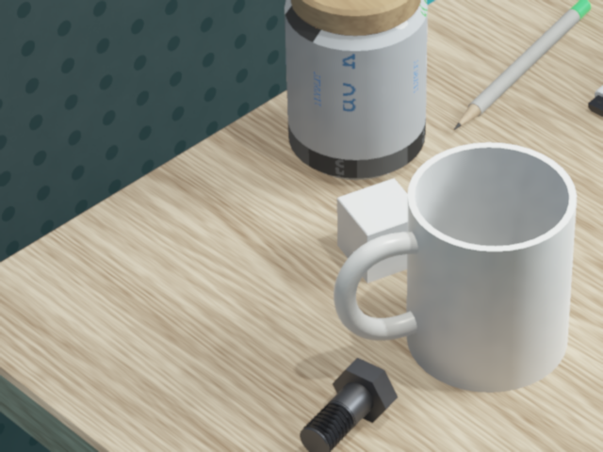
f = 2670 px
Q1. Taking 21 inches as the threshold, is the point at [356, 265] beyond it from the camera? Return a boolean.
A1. true

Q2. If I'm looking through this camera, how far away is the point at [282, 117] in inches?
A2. roughly 52.6 inches

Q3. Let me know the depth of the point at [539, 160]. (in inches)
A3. roughly 46.3 inches

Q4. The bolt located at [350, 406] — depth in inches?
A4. roughly 45.4 inches

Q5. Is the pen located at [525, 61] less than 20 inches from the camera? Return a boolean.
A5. false

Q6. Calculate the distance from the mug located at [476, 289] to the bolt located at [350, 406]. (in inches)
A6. roughly 2.9 inches

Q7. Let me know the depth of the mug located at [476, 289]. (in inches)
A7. roughly 45.1 inches

